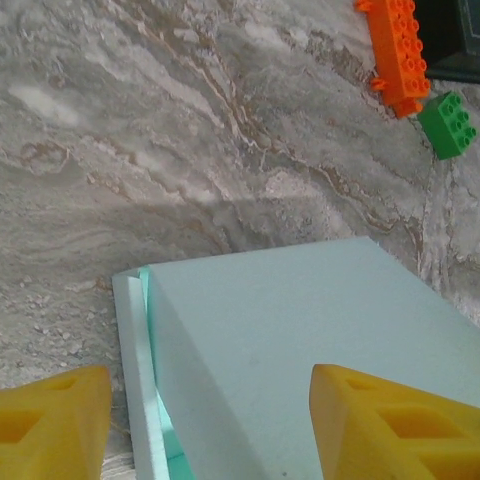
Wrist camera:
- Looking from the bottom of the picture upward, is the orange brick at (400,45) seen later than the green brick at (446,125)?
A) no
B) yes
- B
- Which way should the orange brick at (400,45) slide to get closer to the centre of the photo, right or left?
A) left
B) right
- A
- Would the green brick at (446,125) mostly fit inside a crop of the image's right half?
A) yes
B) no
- A
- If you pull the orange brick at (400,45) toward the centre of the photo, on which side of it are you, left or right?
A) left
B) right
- A
